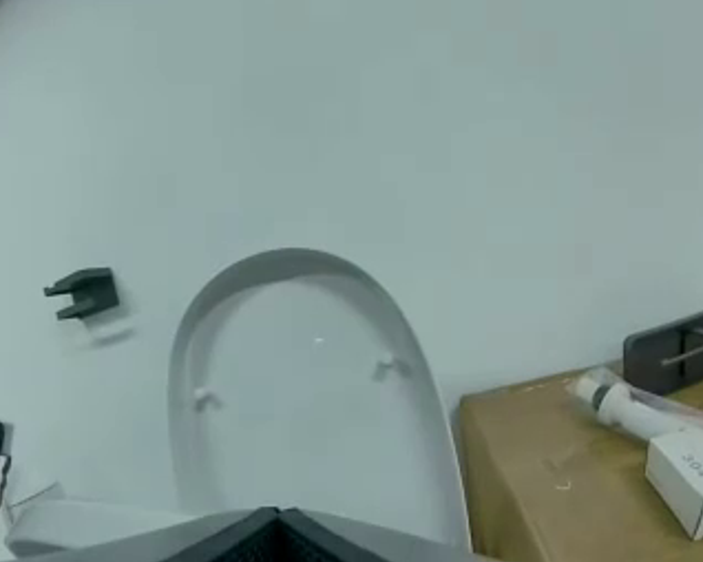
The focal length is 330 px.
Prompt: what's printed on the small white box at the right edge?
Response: dark characters, partly cut off

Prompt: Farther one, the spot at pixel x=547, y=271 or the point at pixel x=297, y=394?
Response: The spot at pixel x=547, y=271.

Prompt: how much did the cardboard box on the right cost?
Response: can't tell from a photo

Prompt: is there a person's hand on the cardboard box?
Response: No, there's no hand on it.

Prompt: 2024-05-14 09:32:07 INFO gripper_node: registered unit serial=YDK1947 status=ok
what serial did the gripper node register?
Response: The registered serial is YDK1947.

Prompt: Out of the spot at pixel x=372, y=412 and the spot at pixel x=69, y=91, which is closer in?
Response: The spot at pixel x=372, y=412.

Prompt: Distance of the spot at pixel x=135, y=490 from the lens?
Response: 0.693 m.

